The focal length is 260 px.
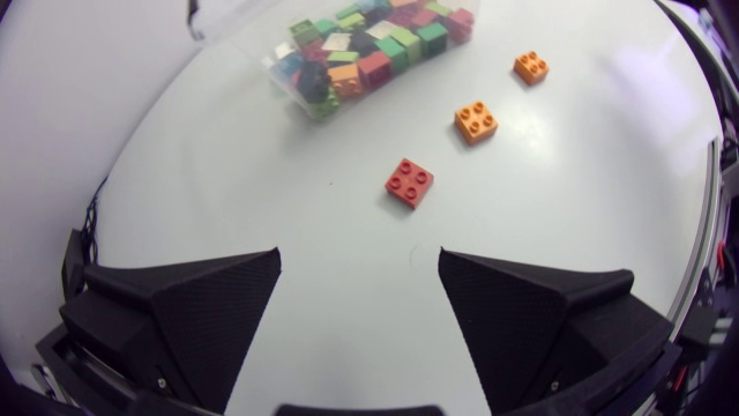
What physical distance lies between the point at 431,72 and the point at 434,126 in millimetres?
73

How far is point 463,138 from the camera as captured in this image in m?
0.239

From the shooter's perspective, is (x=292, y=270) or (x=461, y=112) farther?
(x=292, y=270)

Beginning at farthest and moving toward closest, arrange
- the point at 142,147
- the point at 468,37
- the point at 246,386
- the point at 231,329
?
the point at 142,147
the point at 468,37
the point at 246,386
the point at 231,329

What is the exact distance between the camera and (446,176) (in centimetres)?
23.3

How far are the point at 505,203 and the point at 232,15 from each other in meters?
0.255

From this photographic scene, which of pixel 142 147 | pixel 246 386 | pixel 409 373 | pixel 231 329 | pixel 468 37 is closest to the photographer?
pixel 231 329

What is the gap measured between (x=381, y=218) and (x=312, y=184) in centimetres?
8.1

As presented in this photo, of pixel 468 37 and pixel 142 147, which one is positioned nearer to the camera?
pixel 468 37

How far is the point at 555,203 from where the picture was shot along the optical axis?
0.197 meters

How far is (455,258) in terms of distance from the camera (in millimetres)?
100

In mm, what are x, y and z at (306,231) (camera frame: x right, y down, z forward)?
(-51, 43, 252)

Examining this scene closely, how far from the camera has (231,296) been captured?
0.073 meters

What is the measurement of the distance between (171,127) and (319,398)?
0.473m

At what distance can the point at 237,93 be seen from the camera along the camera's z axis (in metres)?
0.345

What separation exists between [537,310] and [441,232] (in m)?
0.174

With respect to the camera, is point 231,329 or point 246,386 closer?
point 231,329

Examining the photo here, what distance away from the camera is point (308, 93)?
0.231m

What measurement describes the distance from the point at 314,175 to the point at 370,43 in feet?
0.465

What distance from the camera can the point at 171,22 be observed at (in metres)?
0.344

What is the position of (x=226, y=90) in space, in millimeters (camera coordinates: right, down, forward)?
(-207, -154, 355)

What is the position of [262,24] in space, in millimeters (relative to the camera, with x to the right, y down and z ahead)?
(-61, -104, 136)

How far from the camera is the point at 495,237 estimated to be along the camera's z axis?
0.675 feet
